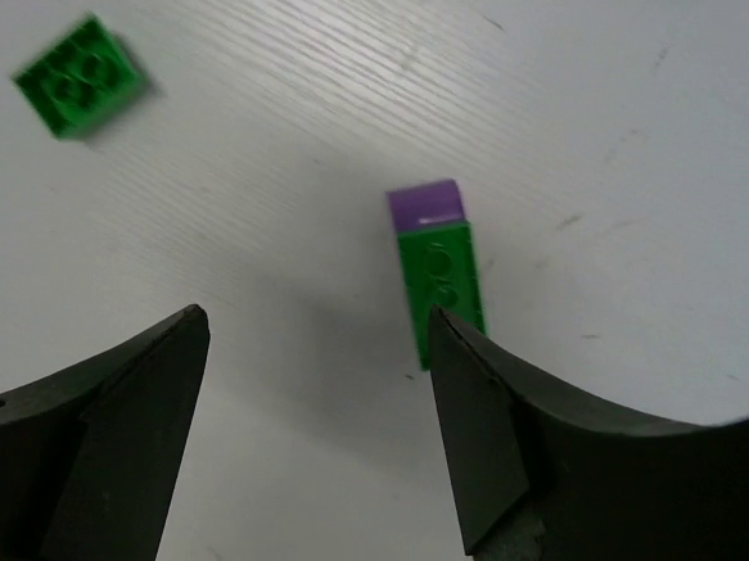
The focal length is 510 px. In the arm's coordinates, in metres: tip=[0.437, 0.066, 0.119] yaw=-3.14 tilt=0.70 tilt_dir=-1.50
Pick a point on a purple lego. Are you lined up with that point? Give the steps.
Purple lego: pixel (433, 204)
Spot straight below the gripper: (338, 254)
Gap right in the picture ≈ 0.043 m
Gap up in the picture ≈ 0.027 m
Picture right, in the arm's axes = (cos(yaw), sin(yaw)) = (cos(-3.14), sin(-3.14)) = (-1.000, -0.002)
Picture up, in the arm's axes = (-sin(yaw), cos(yaw)) = (0.002, -1.000)
Move = gap right × picture right + gap up × picture up = 0.043 × (-1.000, -0.002) + 0.027 × (0.002, -1.000) = (-0.043, -0.027) m
New position = tip + move = (0.437, 0.066) + (-0.043, -0.027) = (0.394, 0.039) m
Distance to move = √((-0.043)² + (-0.027)²) = 0.051 m
Lined up (within 0.02 m)? 0.051 ≥ 0.02, so no
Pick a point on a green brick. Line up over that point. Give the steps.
Green brick: pixel (82, 80)
Spot straight below the gripper: (338, 254)
Gap right in the picture ≈ -0.110 m
Gap up in the picture ≈ 0.078 m
Picture right, in the arm's axes = (cos(yaw), sin(yaw)) = (cos(-3.14), sin(-3.14)) = (-1.000, -0.002)
Picture up, in the arm's axes = (-sin(yaw), cos(yaw)) = (0.002, -1.000)
Move = gap right × picture right + gap up × picture up = -0.110 × (-1.000, -0.002) + 0.078 × (0.002, -1.000) = (0.110, -0.078) m
New position = tip + move = (0.437, 0.066) + (0.110, -0.078) = (0.547, -0.012) m
Distance to move = √(0.110² + (-0.078)²) = 0.135 m
Lined up before moving (within 0.02 m)? 0.135 ≥ 0.02, so no
